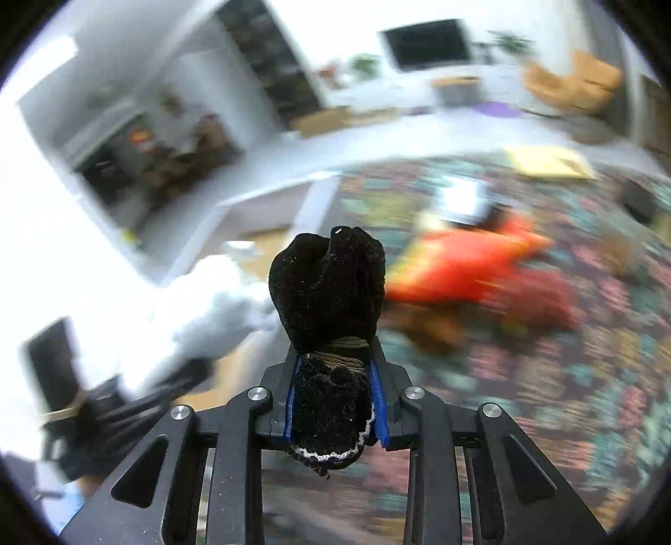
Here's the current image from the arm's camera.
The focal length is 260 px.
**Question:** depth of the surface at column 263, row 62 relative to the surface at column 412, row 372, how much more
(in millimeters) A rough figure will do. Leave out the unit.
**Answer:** 2011

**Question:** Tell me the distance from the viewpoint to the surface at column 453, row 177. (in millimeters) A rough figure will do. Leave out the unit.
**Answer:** 449

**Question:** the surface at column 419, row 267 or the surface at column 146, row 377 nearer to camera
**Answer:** surface at column 146, row 377

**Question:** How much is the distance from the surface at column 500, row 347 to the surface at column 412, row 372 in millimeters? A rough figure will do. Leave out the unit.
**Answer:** 106

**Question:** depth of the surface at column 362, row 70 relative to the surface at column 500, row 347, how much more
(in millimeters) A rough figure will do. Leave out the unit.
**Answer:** 1867

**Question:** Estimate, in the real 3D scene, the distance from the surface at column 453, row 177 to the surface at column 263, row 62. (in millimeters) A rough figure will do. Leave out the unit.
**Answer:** 3235

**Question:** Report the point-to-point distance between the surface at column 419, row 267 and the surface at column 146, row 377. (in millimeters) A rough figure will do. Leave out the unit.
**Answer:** 260

